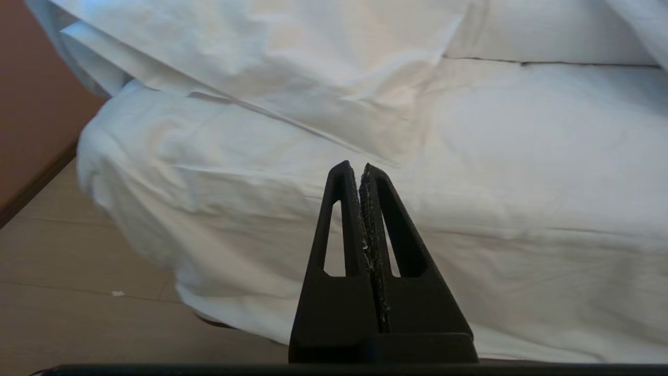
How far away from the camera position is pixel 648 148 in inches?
12.66

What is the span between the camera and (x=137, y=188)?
1.201ft

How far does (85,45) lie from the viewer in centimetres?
36.8

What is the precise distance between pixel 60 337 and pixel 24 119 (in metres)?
0.678

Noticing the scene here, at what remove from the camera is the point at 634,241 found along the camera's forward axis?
298mm

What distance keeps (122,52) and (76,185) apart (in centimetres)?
93.4

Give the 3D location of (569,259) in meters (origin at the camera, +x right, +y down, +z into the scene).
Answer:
(0.224, 0.067, 0.321)

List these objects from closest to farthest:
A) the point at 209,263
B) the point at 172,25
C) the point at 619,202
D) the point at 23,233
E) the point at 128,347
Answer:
1. the point at 619,202
2. the point at 172,25
3. the point at 209,263
4. the point at 128,347
5. the point at 23,233

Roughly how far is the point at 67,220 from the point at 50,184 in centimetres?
20.5

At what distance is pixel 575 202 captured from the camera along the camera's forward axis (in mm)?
304

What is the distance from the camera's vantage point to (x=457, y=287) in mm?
366

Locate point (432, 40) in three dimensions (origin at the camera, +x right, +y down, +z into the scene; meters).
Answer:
(0.111, -0.170, 0.381)

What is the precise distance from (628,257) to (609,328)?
0.130 metres

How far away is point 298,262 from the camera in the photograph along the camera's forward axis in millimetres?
404

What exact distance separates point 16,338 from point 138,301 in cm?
25.2

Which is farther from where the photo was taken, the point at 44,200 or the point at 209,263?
the point at 44,200

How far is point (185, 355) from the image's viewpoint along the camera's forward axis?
28.57 inches

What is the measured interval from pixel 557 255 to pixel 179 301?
79.0 centimetres

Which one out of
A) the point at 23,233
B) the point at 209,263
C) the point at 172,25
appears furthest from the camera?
the point at 23,233

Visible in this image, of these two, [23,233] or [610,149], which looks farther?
[23,233]

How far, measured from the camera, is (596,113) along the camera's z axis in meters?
0.357

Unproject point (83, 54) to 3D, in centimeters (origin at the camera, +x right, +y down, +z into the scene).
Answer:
(-31.1, -16.8, 41.3)

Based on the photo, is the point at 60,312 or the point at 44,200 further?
the point at 44,200
